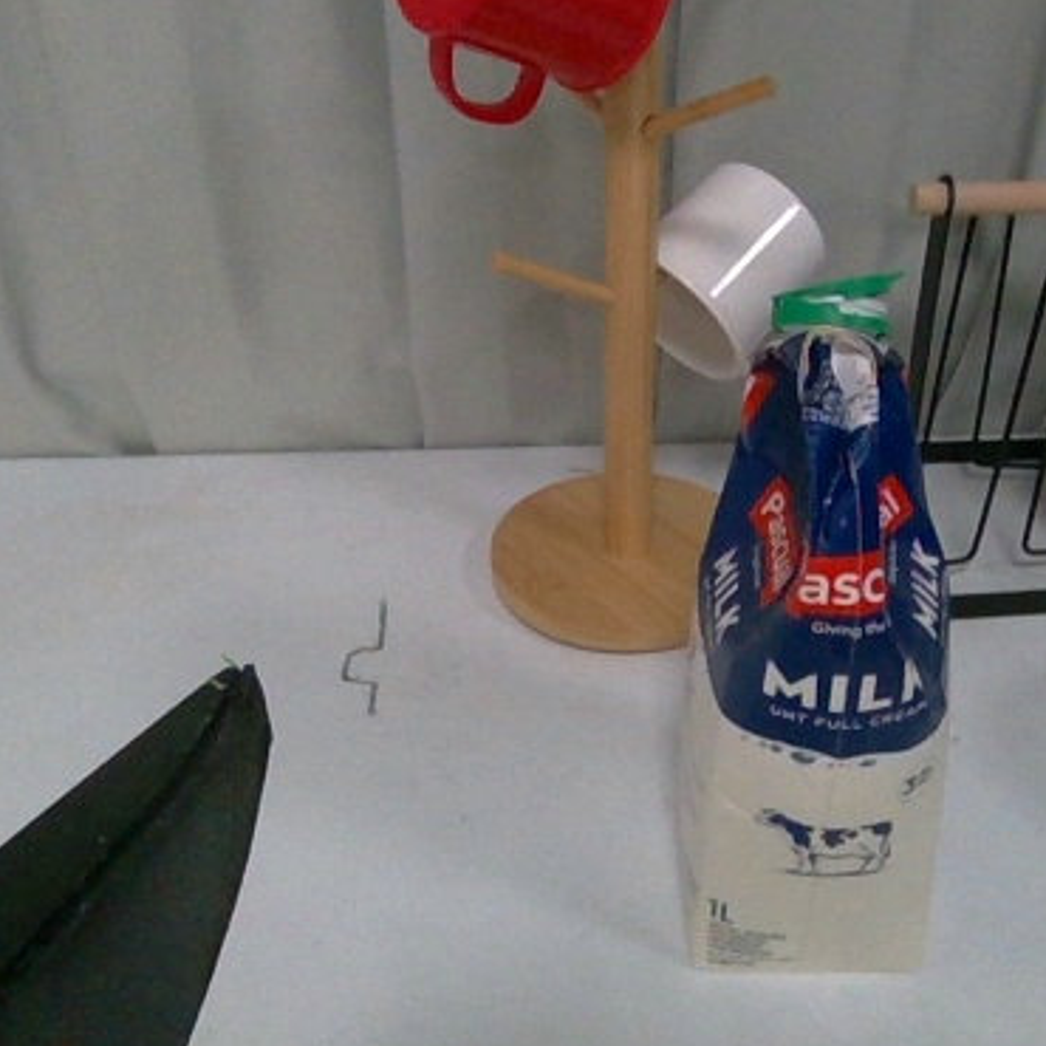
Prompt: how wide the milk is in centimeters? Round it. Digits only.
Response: 7

